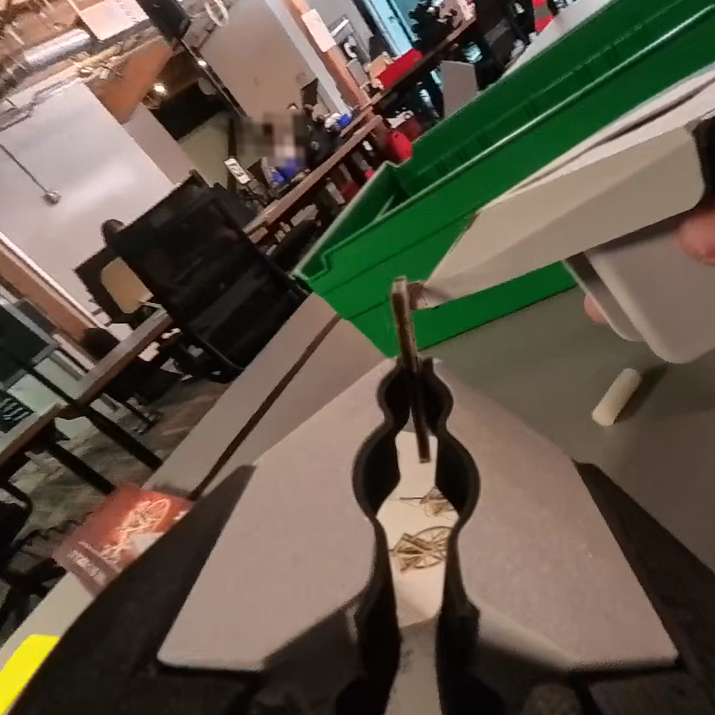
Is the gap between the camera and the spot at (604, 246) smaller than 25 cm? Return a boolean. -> true
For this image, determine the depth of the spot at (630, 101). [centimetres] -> around 25.3 cm
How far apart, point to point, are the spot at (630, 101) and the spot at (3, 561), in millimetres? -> around 3029 mm
